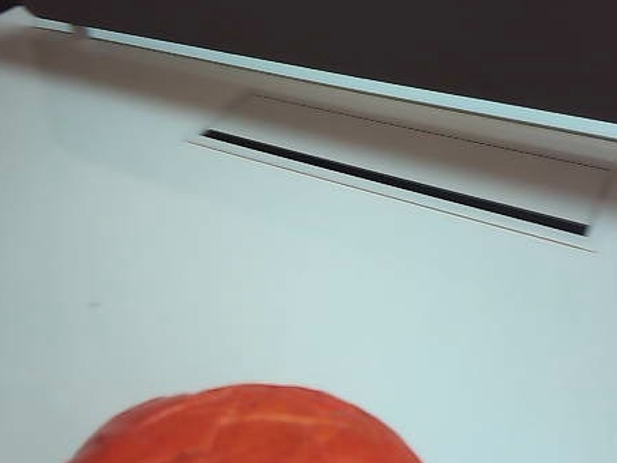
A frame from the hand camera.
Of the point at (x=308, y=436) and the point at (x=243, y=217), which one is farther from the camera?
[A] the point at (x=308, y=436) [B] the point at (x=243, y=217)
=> B
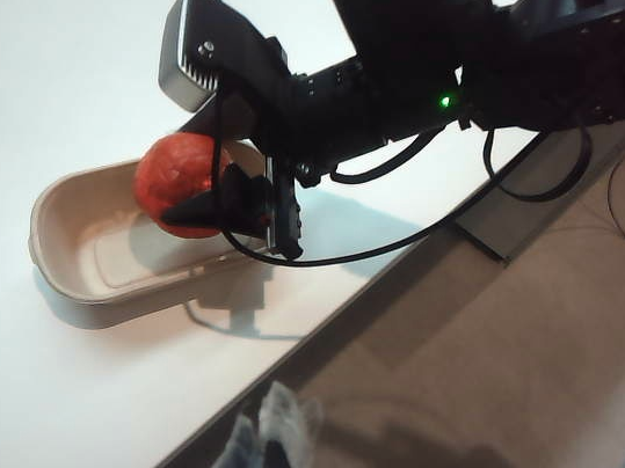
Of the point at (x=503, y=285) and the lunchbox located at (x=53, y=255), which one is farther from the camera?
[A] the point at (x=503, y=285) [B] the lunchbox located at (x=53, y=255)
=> A
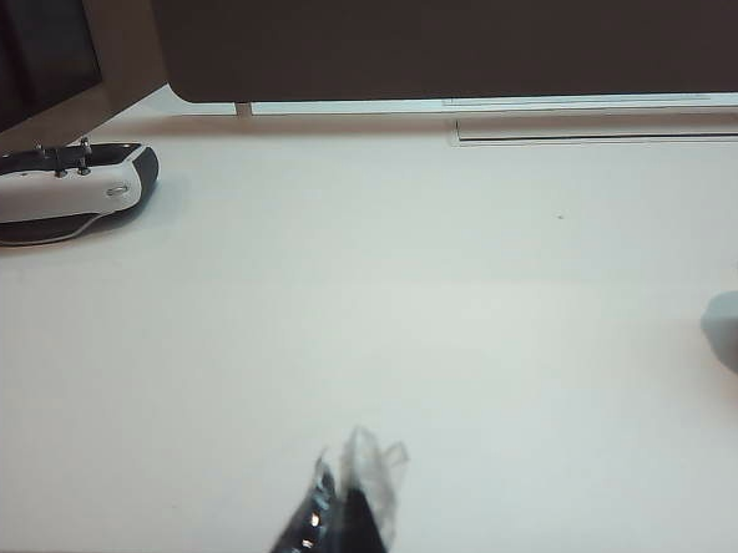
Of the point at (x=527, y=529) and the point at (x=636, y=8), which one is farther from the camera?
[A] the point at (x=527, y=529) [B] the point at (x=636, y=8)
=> B
